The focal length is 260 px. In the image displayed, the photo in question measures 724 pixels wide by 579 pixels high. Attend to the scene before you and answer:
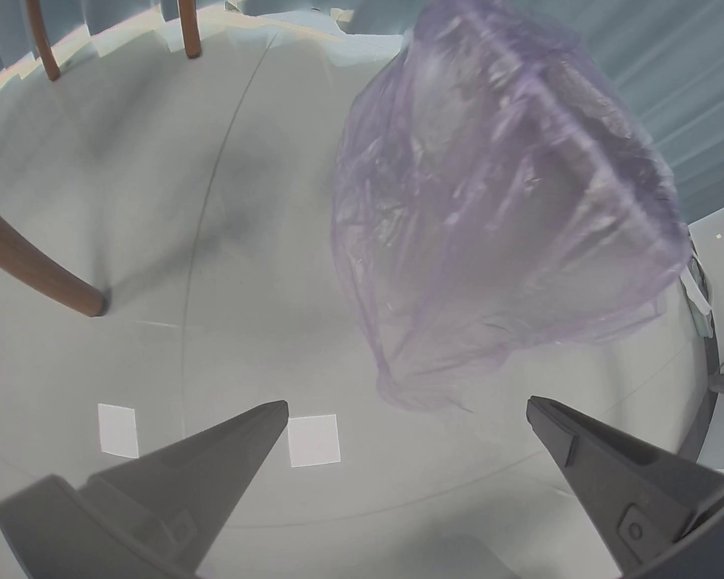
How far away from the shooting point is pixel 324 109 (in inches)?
13.31

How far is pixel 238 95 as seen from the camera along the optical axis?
30.4 cm

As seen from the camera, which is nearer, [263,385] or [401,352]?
[263,385]

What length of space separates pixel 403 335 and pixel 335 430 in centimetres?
12.2

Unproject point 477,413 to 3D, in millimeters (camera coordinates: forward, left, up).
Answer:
(276, -135, -152)

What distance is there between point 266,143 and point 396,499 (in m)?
0.436

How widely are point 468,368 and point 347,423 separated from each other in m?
0.156

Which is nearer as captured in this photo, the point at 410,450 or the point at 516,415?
the point at 410,450

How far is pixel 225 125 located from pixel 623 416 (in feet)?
2.861

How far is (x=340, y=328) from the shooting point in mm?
267

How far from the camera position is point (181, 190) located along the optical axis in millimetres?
253

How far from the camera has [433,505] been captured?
23.0 cm

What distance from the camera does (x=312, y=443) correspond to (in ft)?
0.746

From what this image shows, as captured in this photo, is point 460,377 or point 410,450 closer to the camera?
point 410,450

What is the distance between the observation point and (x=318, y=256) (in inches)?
11.01

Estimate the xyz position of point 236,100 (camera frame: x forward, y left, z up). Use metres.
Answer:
(0.301, 0.189, 0.262)

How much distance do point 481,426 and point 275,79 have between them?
574 mm

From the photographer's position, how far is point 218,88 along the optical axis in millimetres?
297

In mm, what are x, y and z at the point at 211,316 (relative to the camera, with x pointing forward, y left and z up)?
(234, 144, -27)

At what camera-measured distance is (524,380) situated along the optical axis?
0.305 m

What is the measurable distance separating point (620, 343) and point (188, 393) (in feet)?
2.438
